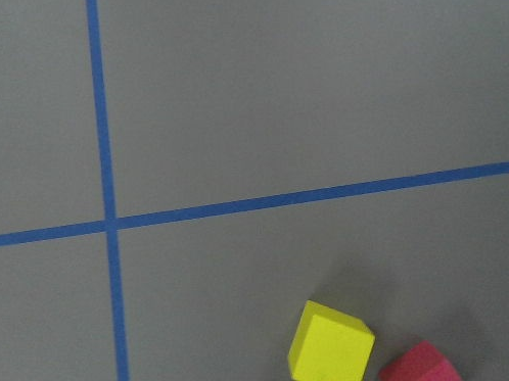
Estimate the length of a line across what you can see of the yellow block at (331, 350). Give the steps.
Real size ~ 5.9 cm
Endpoints: (295, 338), (367, 362)
Size in pixels = sqrt((367 - 295)**2 + (362 - 338)**2) = 76 px
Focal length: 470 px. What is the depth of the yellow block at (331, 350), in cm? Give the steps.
Depth = focal length * real size / size in pixels = 470 * 5.9 / 76 = 36.5 cm
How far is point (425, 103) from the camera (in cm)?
42.7
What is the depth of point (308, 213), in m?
0.417
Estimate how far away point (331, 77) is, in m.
0.431
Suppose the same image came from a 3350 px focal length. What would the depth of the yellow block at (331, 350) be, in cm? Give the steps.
Depth = focal length * real size / size in pixels = 3350 * 5.9 / 76 = 260.1 cm
